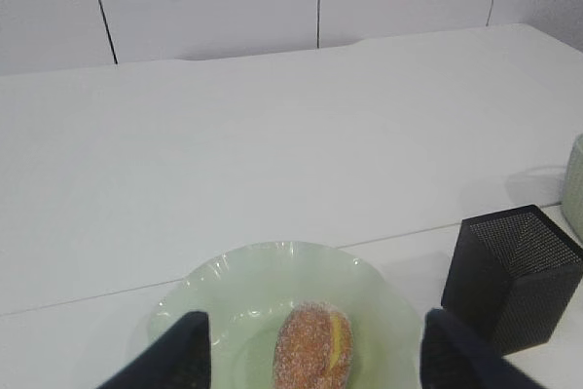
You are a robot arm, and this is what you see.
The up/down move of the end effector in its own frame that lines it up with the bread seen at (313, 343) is 0.14 m down.
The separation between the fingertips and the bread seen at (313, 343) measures 0.25 m.
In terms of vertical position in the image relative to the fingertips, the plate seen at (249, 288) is further up.
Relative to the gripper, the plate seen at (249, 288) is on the left.
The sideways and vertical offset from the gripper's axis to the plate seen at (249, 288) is 0.06 m left and 0.15 m down.
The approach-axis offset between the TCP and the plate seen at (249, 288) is 0.30 m.
